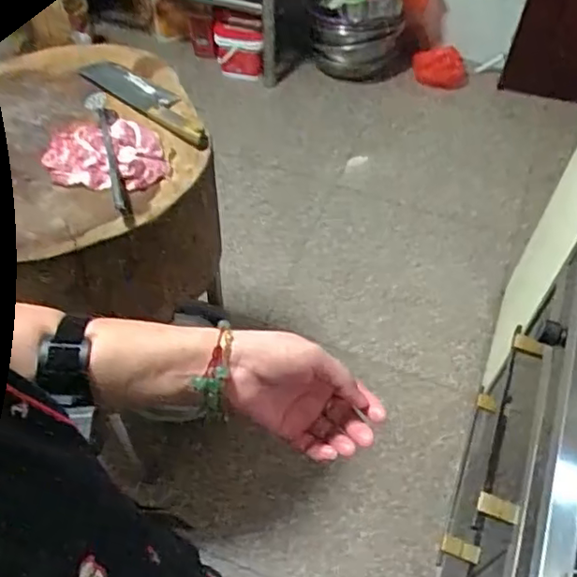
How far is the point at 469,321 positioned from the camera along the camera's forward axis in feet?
5.645

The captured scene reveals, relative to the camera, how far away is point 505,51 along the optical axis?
2328 mm

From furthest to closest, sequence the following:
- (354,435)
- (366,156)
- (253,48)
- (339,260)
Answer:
(253,48) > (366,156) > (339,260) > (354,435)

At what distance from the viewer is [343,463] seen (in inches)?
57.71

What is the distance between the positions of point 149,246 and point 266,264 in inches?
39.41

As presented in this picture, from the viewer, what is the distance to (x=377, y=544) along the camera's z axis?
136.8 centimetres

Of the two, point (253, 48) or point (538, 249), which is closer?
point (538, 249)

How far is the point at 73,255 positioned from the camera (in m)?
0.841

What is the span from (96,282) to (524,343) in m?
0.769

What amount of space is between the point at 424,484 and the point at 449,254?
2.317 ft

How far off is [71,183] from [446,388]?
108.4 cm

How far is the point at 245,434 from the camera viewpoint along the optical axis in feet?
5.018

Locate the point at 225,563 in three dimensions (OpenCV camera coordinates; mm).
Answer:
(-138, 602, 1353)

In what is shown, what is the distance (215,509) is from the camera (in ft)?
4.712

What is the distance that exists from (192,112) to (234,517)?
35.82 inches

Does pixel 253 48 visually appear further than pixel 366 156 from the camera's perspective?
Yes

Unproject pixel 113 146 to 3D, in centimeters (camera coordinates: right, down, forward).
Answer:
(-26.5, -21.5, 93.8)

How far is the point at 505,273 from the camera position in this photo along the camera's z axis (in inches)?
70.54

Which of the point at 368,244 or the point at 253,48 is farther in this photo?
the point at 253,48

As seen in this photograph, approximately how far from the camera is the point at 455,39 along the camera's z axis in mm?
2398

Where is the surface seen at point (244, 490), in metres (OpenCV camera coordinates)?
(-0.103, 0.478, 1.464)

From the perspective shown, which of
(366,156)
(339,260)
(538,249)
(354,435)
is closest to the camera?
(354,435)

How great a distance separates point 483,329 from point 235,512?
825 mm
